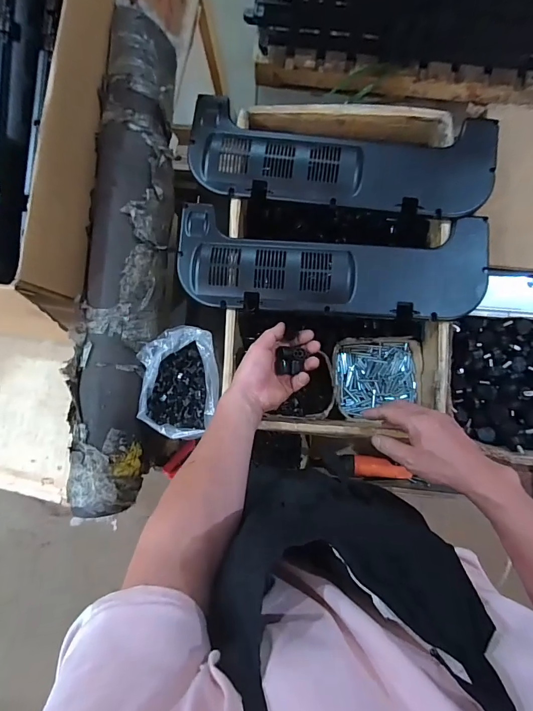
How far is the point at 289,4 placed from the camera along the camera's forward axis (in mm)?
1383

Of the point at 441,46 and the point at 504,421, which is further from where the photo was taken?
the point at 441,46

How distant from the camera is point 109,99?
2.049 feet

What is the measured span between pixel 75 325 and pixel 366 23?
56.74 inches

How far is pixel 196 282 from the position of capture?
1.967ft

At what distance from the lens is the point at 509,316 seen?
2.260 feet

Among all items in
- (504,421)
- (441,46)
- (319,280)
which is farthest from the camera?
(441,46)

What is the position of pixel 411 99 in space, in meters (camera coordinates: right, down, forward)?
(0.565, -0.994, 1.498)

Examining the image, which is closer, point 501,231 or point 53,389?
point 501,231

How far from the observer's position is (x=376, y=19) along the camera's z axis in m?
1.269

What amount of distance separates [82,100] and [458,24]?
1670 mm

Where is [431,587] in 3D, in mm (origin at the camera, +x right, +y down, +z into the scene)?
(134, 189, 314)

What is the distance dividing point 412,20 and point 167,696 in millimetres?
1609

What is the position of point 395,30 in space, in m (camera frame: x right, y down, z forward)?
(0.409, -1.028, 1.220)

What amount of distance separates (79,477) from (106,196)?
0.451 m

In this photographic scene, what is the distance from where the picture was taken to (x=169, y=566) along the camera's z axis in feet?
1.271

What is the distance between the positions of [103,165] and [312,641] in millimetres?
697

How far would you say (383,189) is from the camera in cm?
61.4

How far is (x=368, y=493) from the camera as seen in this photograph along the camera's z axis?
1.801ft

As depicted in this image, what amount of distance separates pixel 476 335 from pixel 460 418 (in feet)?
0.498

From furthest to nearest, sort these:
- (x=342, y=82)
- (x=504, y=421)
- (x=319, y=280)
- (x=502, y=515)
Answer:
1. (x=342, y=82)
2. (x=504, y=421)
3. (x=319, y=280)
4. (x=502, y=515)

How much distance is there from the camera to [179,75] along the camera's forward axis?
2.925 ft

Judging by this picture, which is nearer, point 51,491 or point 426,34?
point 51,491
